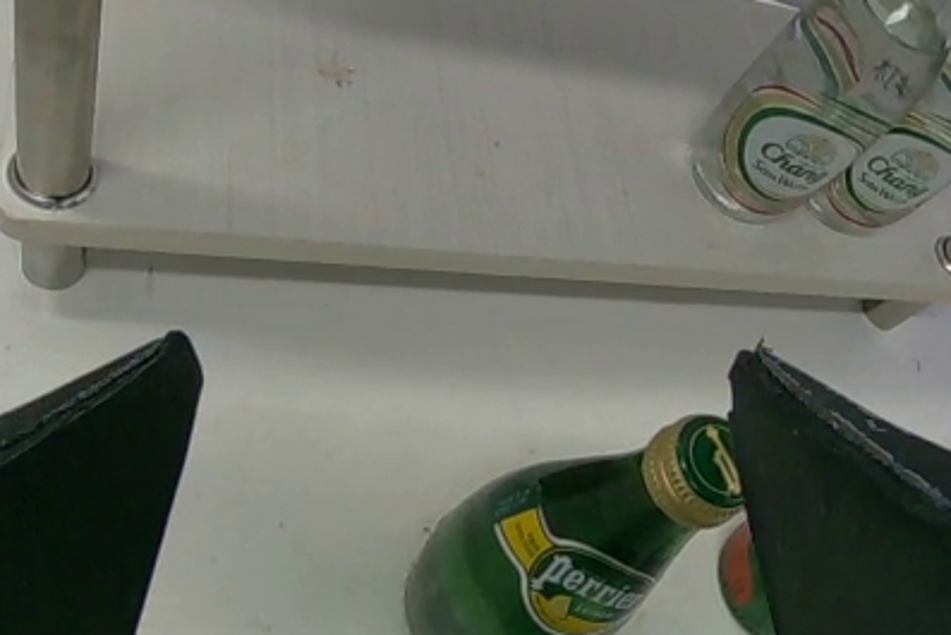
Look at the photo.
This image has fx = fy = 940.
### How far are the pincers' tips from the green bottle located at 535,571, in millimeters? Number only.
160

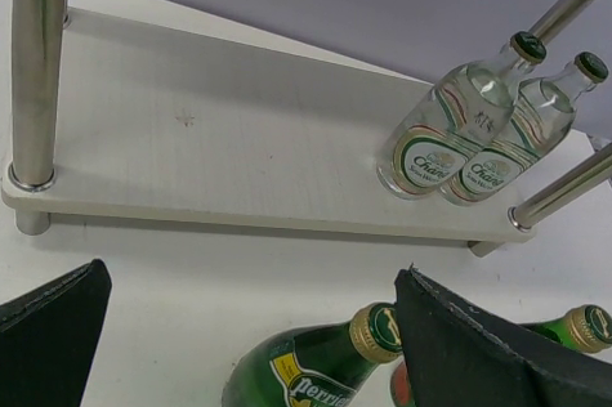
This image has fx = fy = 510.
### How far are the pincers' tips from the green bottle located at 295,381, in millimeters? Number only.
156

